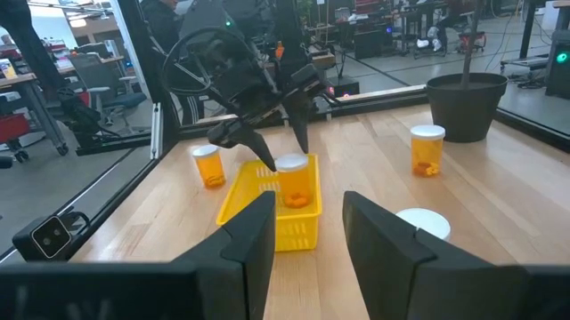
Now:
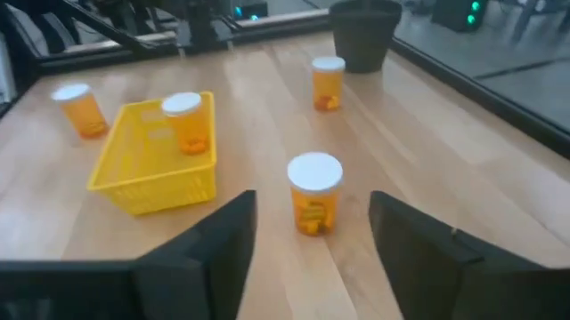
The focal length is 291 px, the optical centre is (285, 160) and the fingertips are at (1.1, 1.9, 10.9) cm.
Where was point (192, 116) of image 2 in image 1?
[299, 172]
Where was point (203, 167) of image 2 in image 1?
[310, 215]
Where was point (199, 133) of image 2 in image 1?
[303, 189]
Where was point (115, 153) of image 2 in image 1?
[234, 199]
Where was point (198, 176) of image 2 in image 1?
[304, 223]
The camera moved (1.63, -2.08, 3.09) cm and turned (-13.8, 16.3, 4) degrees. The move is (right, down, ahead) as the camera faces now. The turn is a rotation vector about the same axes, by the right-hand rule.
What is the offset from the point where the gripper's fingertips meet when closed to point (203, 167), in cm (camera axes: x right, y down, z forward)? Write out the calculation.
Match in image 1: (310, 215)
Lens distortion: small
Corrected for the turn = (310, 215) rotated by (13.8, -16.3, -4) degrees = (228, 145)
Parallax in x = 228 - 203 = 25 px
Pixels from centre = 228 - 285 = -57 px
Depth = (focal length · move right - pixels from centre · move ahead) / parallax = (291 · 1.63 - (-57) · 3.09) / 25 = (474.33 - (-176.13)) / 25 = 650.46 / 25 = 26.0 cm
Right of the camera = (x - centre x) · depth / focal length = (203 - 285) · 26.0 / 291 = -7.3 cm
Down from the camera = (y - centre y) · depth / focal length = (167 - 160) · 26.0 / 291 = 0.6 cm
From the fingertips = (right, down, depth) - fingertips = (-7.3, 0.6, 26.0) - (1.1, 1.9, 10.9) = (-8.4, -1.3, 15.1) cm
Would closing now pinch that exact spot? no
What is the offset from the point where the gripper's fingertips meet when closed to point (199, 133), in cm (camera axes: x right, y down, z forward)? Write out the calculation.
Match in image 1: (303, 189)
Lens distortion: small
Corrected for the turn = (303, 189) rotated by (13.8, -16.3, -4) degrees = (218, 120)
Parallax in x = 218 - 199 = 19 px
Pixels from centre = 218 - 285 = -67 px
Depth = (focal length · move right - pixels from centre · move ahead) / parallax = (291 · 1.63 - (-67) · 3.09) / 19 = (474.33 - (-207.03)) / 19 = 681.36 / 19 = 35.9 cm
Right of the camera = (x - centre x) · depth / focal length = (199 - 285) · 35.9 / 291 = -10.6 cm
Down from the camera = (y - centre y) · depth / focal length = (133 - 160) · 35.9 / 291 = -3.3 cm
From the fingertips = (right, down, depth) - fingertips = (-10.6, -3.3, 35.9) - (1.1, 1.9, 10.9) = (-11.7, -5.2, 25.0) cm
Would closing now pinch that exact spot? no
